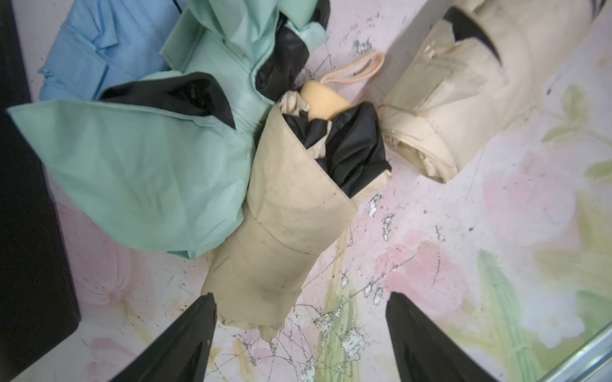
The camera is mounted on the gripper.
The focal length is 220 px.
> Left/right offset of the smooth tan handle at (326, 100) with respect to the end effector? Use centimeters.
right: 1.4 cm
> Is the smooth tan handle at (326, 100) higher or lower than the gripper's aim point in the wrist camera, and by what distance? Use centimeters.
up: 7.3 cm
